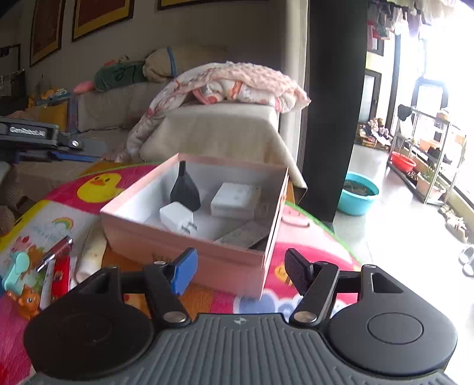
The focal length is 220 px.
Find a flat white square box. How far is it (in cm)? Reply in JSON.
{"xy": [235, 200], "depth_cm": 32.8}
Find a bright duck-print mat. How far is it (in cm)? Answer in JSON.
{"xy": [98, 184], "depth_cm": 41.2}
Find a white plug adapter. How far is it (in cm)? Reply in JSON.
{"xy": [176, 218], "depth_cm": 29.8}
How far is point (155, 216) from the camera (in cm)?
32.7
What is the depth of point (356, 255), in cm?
101.2
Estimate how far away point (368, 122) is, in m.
2.781
